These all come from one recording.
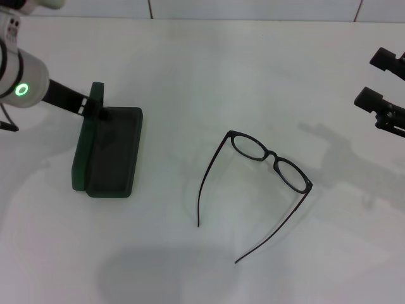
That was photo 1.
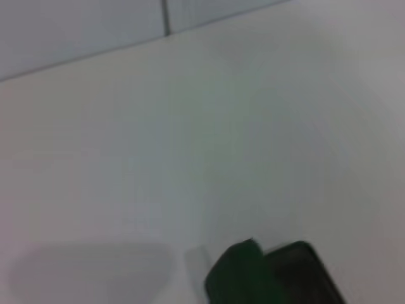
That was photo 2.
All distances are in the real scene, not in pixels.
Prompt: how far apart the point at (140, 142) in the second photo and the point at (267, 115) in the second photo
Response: 12.3 cm

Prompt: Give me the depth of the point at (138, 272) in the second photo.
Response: 29.4 cm

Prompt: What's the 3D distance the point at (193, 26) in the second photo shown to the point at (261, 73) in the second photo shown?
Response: 9.9 cm

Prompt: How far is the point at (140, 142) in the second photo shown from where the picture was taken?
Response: 35.6 cm

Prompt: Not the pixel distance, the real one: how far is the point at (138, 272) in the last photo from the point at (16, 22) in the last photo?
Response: 25.7 cm

